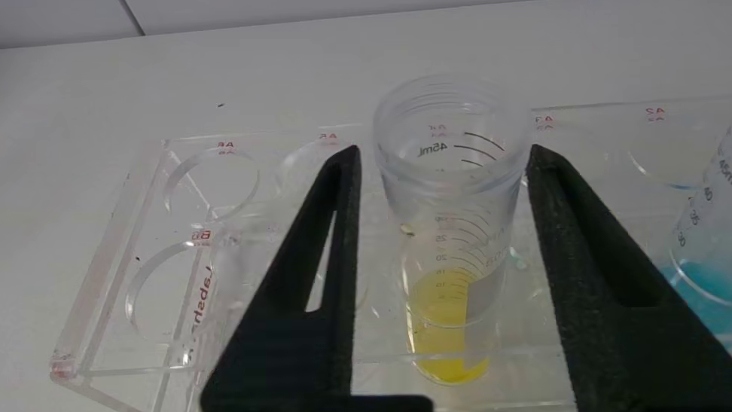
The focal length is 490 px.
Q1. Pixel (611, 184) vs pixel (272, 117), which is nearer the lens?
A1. Pixel (611, 184).

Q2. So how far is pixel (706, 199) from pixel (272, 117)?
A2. Around 228mm.

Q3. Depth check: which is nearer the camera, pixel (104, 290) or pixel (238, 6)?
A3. Pixel (104, 290).

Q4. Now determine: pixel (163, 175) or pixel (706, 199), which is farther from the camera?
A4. Pixel (163, 175).

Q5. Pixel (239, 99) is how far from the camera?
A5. Around 299mm.

